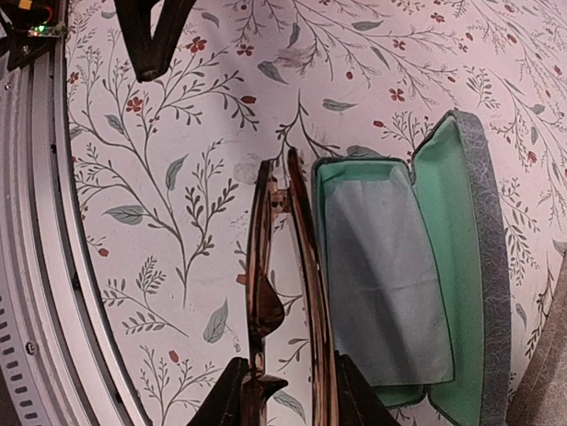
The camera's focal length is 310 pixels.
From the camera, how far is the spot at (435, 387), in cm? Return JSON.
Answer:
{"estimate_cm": 15.3}
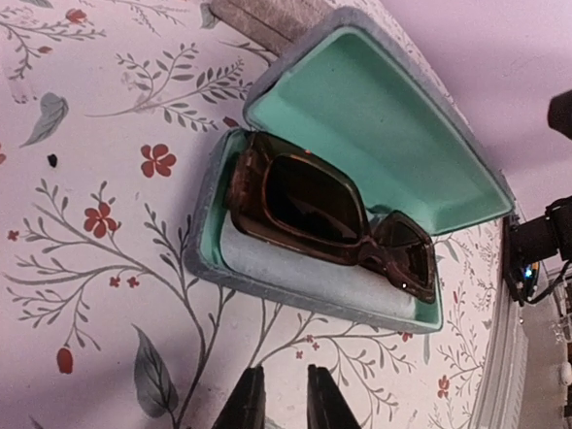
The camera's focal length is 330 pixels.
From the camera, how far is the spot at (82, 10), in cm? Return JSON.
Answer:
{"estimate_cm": 12.5}
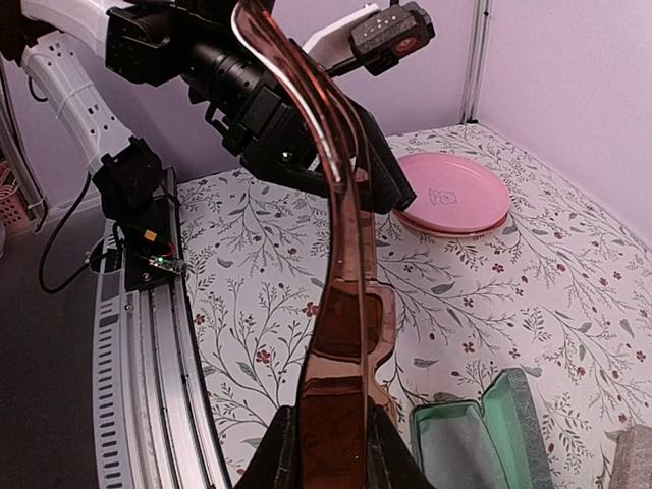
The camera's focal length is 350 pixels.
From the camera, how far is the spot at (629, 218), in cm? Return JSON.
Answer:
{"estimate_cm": 48.2}
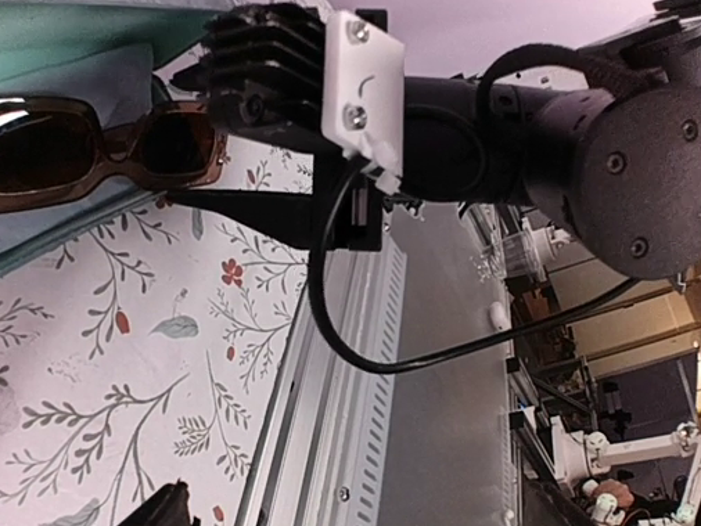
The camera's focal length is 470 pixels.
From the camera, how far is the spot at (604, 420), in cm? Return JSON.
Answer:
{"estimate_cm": 310.7}
